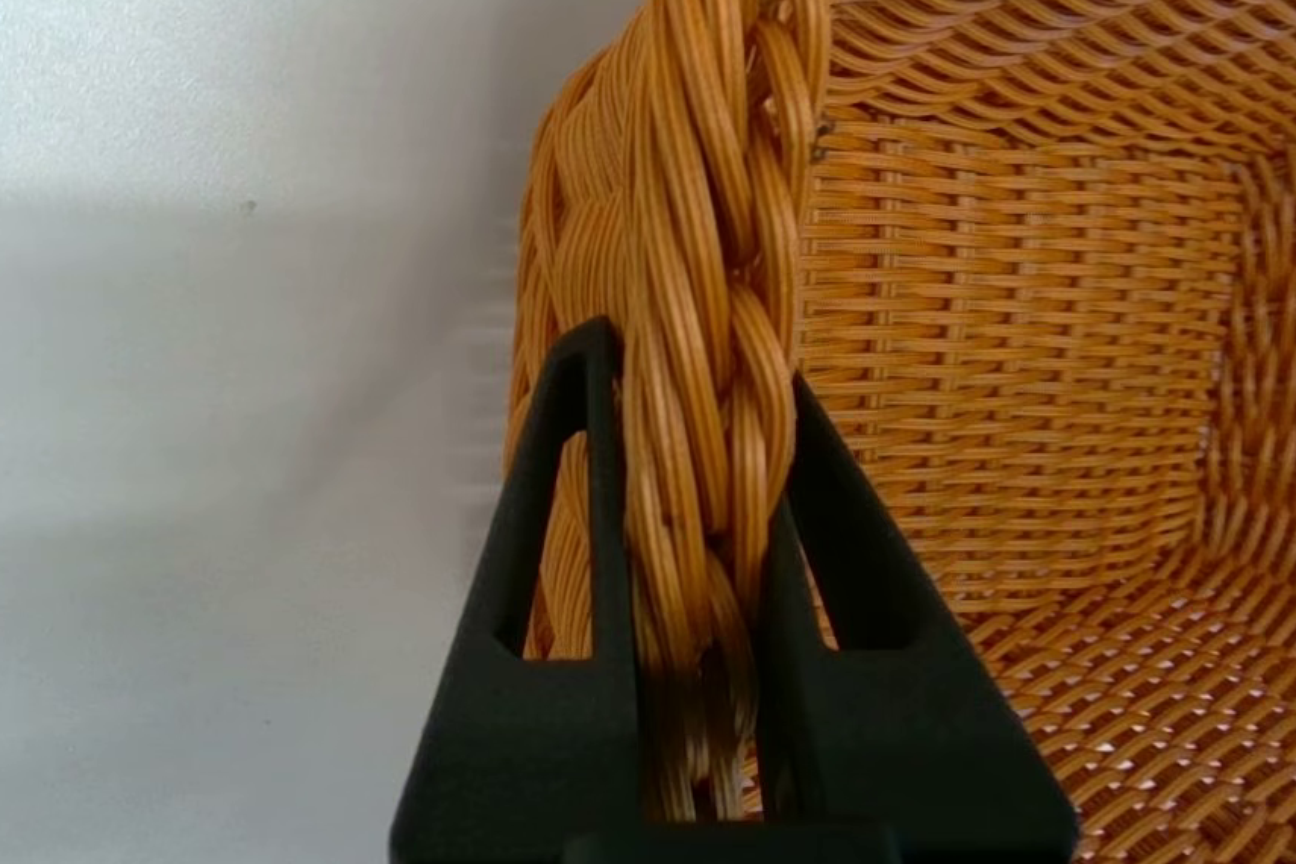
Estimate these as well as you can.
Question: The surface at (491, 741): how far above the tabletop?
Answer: Its height is 11.6 cm.

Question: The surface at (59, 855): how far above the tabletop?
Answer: Its height is 0.0 cm.

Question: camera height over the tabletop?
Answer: The camera is at 17.6 cm.

